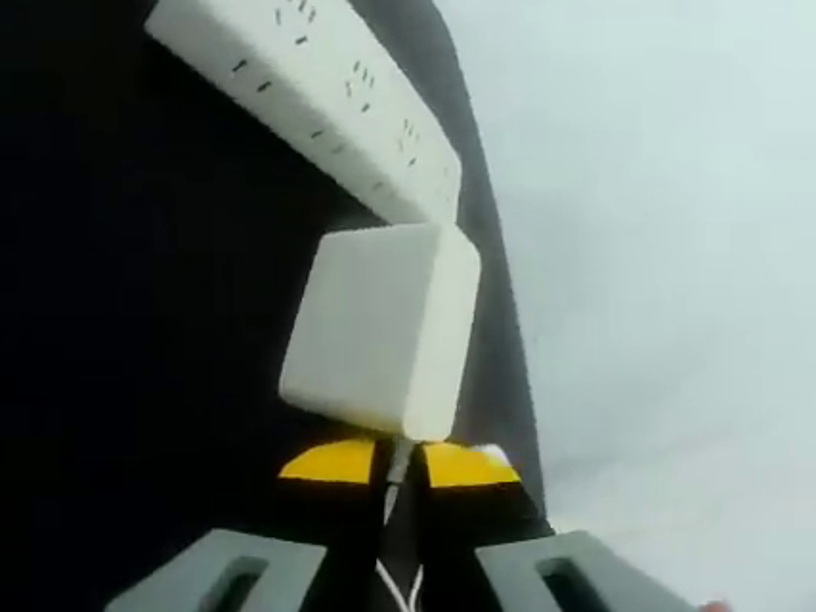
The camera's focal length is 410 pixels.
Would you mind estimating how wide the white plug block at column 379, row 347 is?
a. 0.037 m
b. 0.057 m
b

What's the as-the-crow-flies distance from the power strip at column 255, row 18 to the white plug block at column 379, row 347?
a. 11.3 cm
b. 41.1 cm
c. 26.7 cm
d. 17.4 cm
a

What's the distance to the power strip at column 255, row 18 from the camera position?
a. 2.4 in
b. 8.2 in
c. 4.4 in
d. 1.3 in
c

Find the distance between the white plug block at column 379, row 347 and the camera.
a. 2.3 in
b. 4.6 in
b

